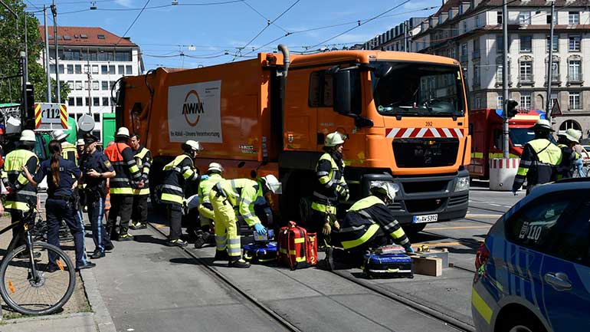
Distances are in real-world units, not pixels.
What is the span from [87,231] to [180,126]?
311 cm

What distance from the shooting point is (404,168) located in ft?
33.3

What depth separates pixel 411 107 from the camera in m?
10.3

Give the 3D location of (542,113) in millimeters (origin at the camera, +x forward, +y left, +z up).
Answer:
(28391, -10594, 2267)

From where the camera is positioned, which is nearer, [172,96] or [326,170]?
[326,170]

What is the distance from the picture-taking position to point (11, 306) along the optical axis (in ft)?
21.1

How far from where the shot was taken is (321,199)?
32.5 ft

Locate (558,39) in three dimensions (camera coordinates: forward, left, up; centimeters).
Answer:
(7438, -2956, 1420)

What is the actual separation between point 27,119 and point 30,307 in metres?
11.4

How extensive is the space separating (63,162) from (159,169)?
24.2 feet

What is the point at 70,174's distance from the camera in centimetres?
862

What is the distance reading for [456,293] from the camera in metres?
7.49

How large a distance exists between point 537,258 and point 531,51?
75293 mm

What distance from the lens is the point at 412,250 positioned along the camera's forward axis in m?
8.99

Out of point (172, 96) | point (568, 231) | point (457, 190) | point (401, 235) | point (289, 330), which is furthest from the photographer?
point (172, 96)

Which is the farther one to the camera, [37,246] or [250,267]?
[250,267]

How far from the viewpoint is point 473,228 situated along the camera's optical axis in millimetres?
12734

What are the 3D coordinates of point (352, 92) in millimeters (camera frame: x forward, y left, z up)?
(9992, -861, 1110)

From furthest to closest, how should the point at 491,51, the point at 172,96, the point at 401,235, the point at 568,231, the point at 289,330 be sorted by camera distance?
the point at 491,51, the point at 172,96, the point at 401,235, the point at 289,330, the point at 568,231

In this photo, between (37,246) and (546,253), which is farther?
(37,246)

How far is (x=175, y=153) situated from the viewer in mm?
14992

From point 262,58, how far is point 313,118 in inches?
69.4

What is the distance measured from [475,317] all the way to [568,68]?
7613 centimetres
